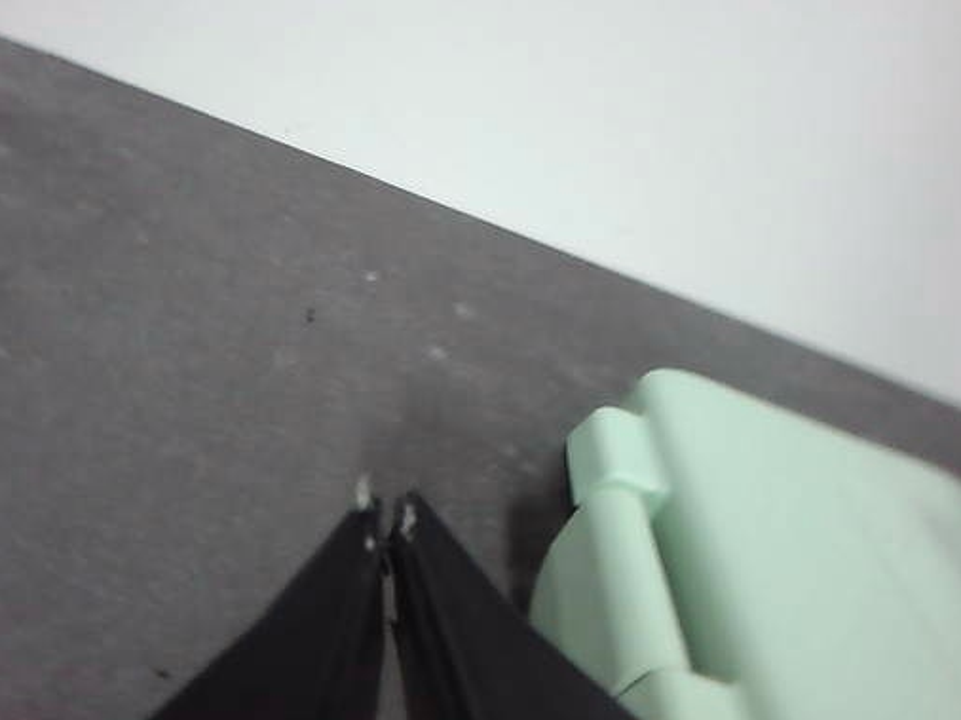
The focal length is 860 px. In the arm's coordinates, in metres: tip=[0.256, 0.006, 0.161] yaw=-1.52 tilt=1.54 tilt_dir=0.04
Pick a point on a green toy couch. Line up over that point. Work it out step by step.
Green toy couch: pixel (775, 591)
Spot straight below the gripper: below the image
Gap right in the image: about 0.134 m
Gap up in the image: about 0.085 m
Image right, in the arm's axes = (cos(yaw), sin(yaw)) = (cos(-1.52), sin(-1.52)) = (0.051, -0.999)
Image up, in the arm's axes = (-sin(yaw), cos(yaw)) = (0.999, 0.051)
Move = gap right * image right + gap up * image up = 0.134 * (0.051, -0.999) + 0.085 * (0.999, 0.051) = (0.092, -0.130) m
New position = tip + move = (0.256, 0.006) + (0.092, -0.130) = (0.348, -0.124) m
Length of the move = sqrt(0.092^2 + (-0.130)^2) = 0.159 m
Lined up before moving (within 0.02 m)? 0.159 >= 0.02, so no
